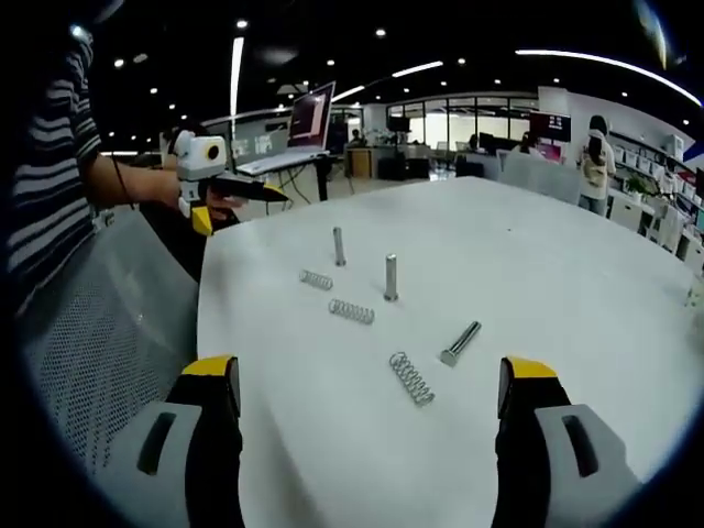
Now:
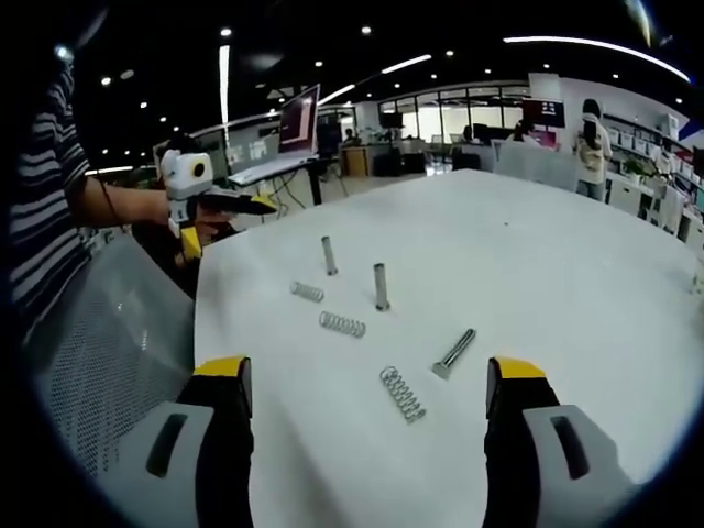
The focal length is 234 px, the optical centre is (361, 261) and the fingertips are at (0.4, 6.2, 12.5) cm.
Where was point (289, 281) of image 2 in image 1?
[298, 269]
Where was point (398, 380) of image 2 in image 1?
[407, 365]
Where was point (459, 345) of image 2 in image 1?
[465, 336]
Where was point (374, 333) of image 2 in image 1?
[382, 322]
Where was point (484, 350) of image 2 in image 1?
[489, 342]
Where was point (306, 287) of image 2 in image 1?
[315, 275]
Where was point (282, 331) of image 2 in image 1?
[289, 316]
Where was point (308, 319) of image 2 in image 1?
[317, 306]
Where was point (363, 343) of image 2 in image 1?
[372, 330]
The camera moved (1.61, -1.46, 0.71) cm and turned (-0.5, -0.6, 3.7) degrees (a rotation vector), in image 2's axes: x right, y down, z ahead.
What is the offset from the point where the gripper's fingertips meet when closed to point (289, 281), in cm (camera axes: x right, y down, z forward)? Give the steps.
Same point in image 1: (298, 269)
Lens distortion: too large to triangulate
Estimated depth: about 34.8 cm
Right of the camera: about -11.1 cm
Down from the camera: about 3.1 cm
From the fingertips = (right, down, depth) - fingertips = (-11.1, 3.1, 34.8) - (0.4, 6.2, 12.5) = (-11.5, -3.1, 22.3) cm
If I closed now, would that point be between the fingertips? no
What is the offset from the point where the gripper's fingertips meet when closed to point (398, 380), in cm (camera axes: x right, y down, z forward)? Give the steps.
Same point in image 1: (407, 365)
Lens distortion: too large to triangulate
Estimated depth: about 18.1 cm
Right of the camera: about 3.2 cm
Down from the camera: about 10.3 cm
From the fingertips = (right, down, depth) - fingertips = (3.2, 10.3, 18.1) - (0.4, 6.2, 12.5) = (2.8, 4.1, 5.6) cm
If I closed now, would that point be between the fingertips? no
